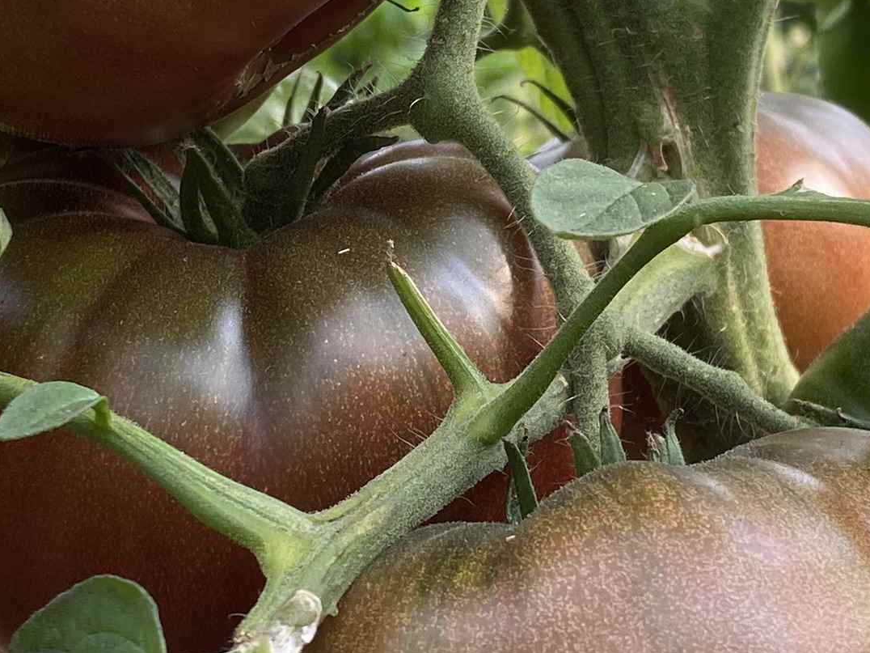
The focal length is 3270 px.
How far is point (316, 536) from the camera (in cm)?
35.9
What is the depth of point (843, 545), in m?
0.364
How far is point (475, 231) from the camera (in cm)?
42.4
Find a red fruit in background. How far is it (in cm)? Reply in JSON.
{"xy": [825, 249], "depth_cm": 46.8}
